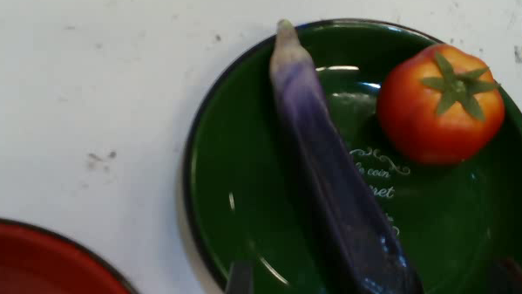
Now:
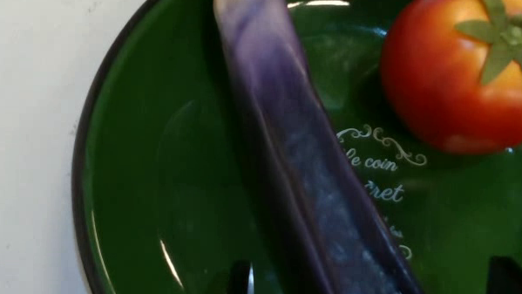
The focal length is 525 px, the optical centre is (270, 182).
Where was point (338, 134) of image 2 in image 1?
[350, 152]
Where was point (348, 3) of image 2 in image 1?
[357, 68]
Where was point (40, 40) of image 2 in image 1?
[155, 92]
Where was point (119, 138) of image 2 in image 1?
[210, 150]
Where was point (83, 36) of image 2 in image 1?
[182, 89]
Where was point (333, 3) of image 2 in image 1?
[346, 68]
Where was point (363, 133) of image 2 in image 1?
[366, 153]
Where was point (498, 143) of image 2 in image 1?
[452, 156]
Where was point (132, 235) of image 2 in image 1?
[217, 210]
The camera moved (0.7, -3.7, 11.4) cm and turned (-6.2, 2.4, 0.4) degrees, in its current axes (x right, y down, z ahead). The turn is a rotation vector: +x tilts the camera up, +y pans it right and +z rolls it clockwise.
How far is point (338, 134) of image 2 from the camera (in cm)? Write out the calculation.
Match in image 1: (350, 152)
Lens distortion: small
With the camera's turn undone = (350, 152) rotated by (6.2, -2.4, -0.4) degrees = (328, 94)
Disparity in y = 94 - 134 = -40 px
Pixels from centre = 94 - 182 = -88 px
Depth = (focal length * move down - pixels from centre * move ahead) / disparity = (525 * (-3.7) - (-88) * 11.4) / (-40) = (-1942.5 - (-1003.2)) / (-40) = -939.3 / (-40) = 23.5 cm
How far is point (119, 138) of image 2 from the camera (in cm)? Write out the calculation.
Match in image 1: (210, 150)
Lens distortion: small
With the camera's turn undone = (210, 150) rotated by (6.2, -2.4, -0.4) degrees = (186, 93)
Disparity in x = 186 - 119 = 67 px
Pixels from centre = 186 - 270 = -84 px
Depth = (focal length * move right - pixels from centre * move ahead) / disparity = (525 * 0.7 - (-84) * 11.4) / 67 = (367.5 - (-957.6)) / 67 = 1325.1 / 67 = 19.8 cm
